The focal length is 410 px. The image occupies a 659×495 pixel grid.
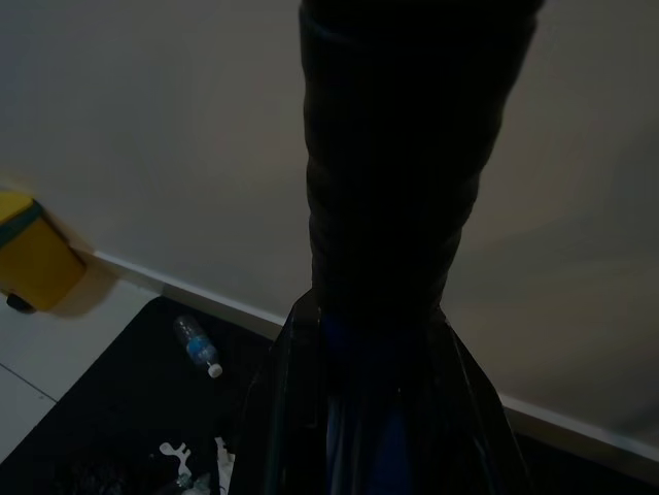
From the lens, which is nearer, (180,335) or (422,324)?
(422,324)

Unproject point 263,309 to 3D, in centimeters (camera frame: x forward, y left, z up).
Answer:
(92.8, 15.0, -14.2)

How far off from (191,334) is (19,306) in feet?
2.100

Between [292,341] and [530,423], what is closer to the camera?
[292,341]

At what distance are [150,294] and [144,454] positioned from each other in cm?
46.2

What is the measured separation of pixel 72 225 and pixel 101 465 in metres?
0.657

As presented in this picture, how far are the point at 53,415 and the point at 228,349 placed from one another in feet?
1.411

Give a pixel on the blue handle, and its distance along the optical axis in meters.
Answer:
(361, 413), 0.080 meters

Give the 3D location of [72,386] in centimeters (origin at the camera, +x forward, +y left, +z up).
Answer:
(101.0, 63.0, -34.2)

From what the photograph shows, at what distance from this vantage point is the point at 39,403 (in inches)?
39.60

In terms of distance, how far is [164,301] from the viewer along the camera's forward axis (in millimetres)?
1146

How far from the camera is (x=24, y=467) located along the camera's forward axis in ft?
2.921

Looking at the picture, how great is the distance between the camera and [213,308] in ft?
3.420

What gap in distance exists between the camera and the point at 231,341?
3.304 ft

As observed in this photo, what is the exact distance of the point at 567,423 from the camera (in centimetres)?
67.4

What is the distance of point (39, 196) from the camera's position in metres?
1.091

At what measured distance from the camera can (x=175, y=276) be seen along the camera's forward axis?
103.8cm

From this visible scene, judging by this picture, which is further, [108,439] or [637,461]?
[108,439]
